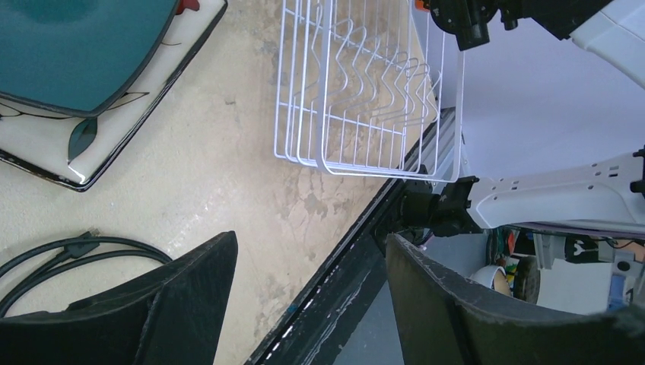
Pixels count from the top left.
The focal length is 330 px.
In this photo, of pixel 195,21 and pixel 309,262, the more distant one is pixel 309,262.
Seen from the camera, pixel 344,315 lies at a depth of 19.9 inches.
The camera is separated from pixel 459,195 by 20.0 inches.
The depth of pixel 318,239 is 18.4 inches.
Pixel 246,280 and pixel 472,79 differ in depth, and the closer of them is pixel 246,280.
